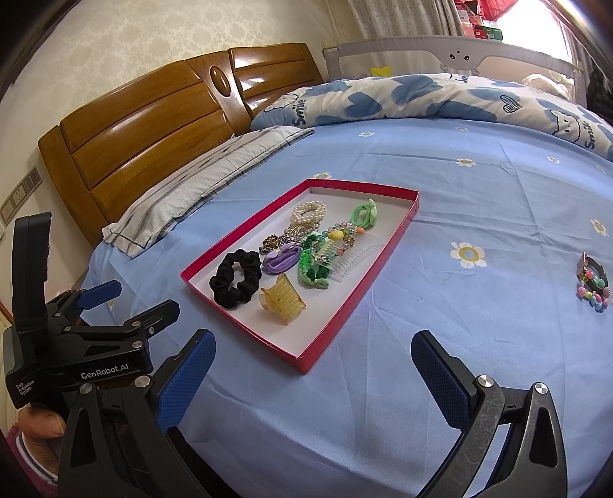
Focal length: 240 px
Find out if the surface at (281, 139) is farther than 100 centimetres from the camera
Yes or no?
Answer: no
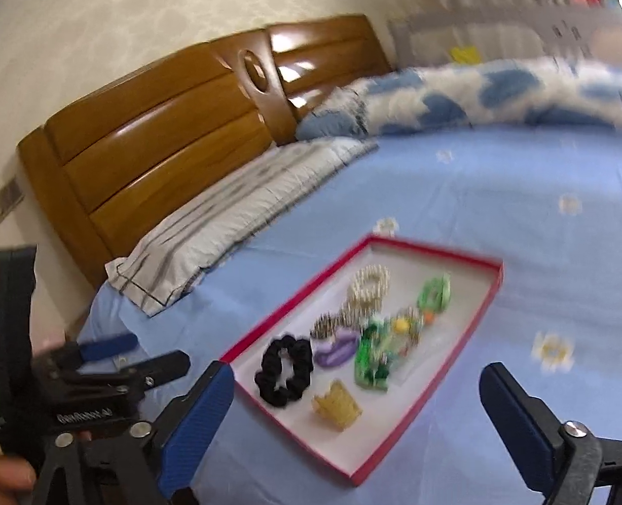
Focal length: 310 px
Find out if the surface at (594, 140) is farther than 100 centimetres from the camera
Yes or no?
Answer: no
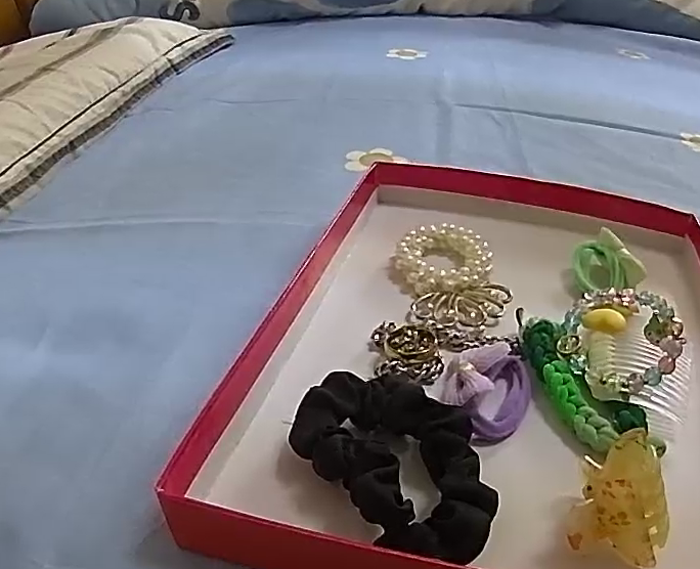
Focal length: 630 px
Find out if the surface at (669, 52) is farther than 34 centimetres from the camera
Yes or no?
Answer: yes
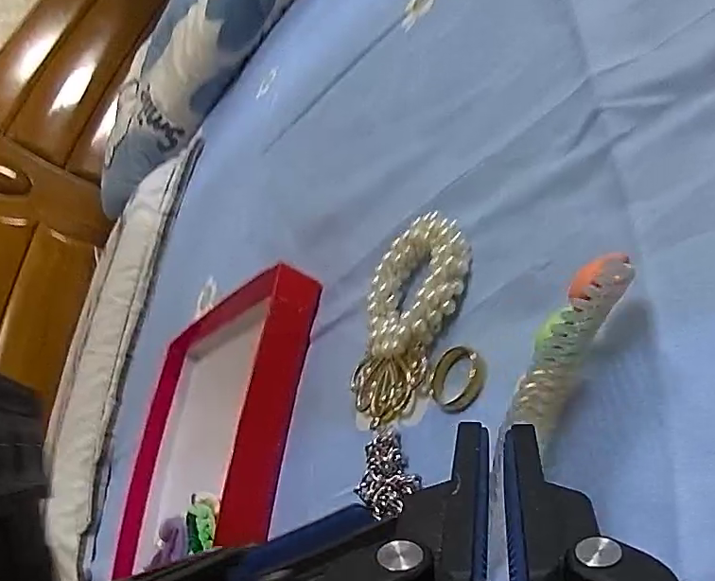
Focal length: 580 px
Find out if the surface at (49, 237) is farther than 70 centimetres from the camera
Yes or no?
Answer: yes
